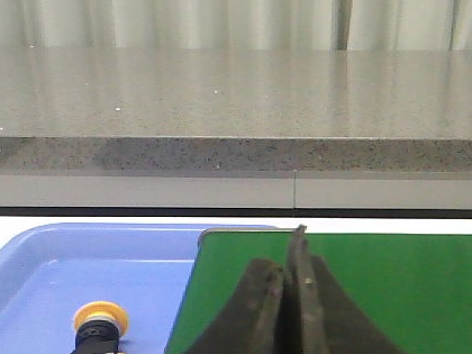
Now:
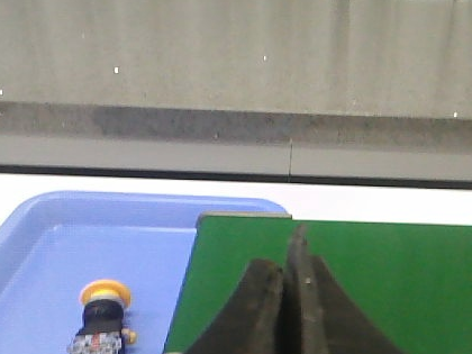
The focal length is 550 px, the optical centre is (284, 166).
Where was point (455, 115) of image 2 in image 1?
[460, 136]
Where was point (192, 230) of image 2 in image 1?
[194, 260]
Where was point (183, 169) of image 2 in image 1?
[185, 203]
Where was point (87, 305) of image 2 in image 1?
[80, 327]
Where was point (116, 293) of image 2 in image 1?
[112, 316]
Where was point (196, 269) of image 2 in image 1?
[197, 282]
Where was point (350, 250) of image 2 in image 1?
[360, 260]
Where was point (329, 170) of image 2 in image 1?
[335, 199]
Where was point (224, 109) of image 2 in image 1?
[225, 138]
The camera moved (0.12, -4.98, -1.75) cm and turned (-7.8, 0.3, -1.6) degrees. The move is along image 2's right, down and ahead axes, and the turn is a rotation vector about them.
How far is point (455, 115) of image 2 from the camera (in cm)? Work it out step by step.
In image 1: (460, 136)
Lens distortion: small
Corrected for the turn = (460, 136) rotated by (7.8, -0.3, 1.6) degrees = (462, 65)
Parallax in y = 65 − 115 = -50 px
Pixels from centre = 65 − 166 = -101 px
Depth = (focal length × move down − pixels from centre × move ahead) / parallax = (550 × (-4.98) − (-101) × (-1.75)) / (-50) = (-2739 − 176.75) / (-50) = -2915.75 / (-50) = 58.3 cm
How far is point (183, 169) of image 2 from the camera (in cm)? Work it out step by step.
In image 1: (185, 203)
Lens distortion: small
Corrected for the turn = (185, 203) rotated by (7.8, -0.3, 1.6) degrees = (182, 125)
Parallax in y = 125 − 169 = -44 px
Pixels from centre = 125 − 166 = -41 px
Depth = (focal length × move down − pixels from centre × move ahead) / parallax = (550 × (-4.98) − (-41) × (-1.75)) / (-44) = (-2739 − 71.75) / (-44) = -2810.75 / (-44) = 63.9 cm
